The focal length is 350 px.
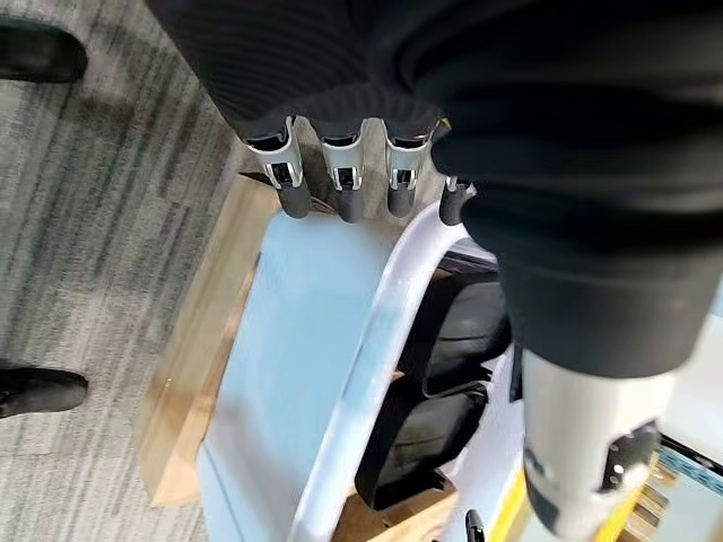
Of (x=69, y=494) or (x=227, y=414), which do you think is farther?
(x=69, y=494)

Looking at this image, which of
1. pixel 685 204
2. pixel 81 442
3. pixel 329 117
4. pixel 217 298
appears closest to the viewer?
pixel 685 204

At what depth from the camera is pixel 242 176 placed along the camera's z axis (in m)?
0.582

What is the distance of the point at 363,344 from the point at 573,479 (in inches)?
6.96

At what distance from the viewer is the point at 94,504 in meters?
0.649

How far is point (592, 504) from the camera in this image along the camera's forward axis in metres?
0.072

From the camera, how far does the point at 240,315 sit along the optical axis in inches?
19.52

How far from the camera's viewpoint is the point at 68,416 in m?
0.580

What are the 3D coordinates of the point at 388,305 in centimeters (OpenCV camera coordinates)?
(1.3, 0.9, 23.9)

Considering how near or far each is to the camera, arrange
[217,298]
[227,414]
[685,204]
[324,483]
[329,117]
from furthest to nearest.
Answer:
[217,298] > [227,414] > [324,483] > [329,117] > [685,204]

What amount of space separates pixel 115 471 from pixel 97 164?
1.773 feet

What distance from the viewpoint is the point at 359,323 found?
0.819ft

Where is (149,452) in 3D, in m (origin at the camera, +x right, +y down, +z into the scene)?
(-0.343, 0.251, 0.556)

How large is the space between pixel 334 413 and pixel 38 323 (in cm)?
53.9

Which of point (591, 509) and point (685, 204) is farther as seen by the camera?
point (591, 509)

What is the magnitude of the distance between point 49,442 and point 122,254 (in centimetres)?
33.6

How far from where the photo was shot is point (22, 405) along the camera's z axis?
19.83 inches

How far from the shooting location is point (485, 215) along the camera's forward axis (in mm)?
65

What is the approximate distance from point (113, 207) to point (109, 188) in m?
0.028

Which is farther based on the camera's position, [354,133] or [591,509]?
[354,133]

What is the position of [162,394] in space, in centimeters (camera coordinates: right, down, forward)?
(-33.8, 16.8, 58.0)

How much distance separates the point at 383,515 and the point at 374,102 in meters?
0.437

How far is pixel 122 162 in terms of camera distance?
0.515m
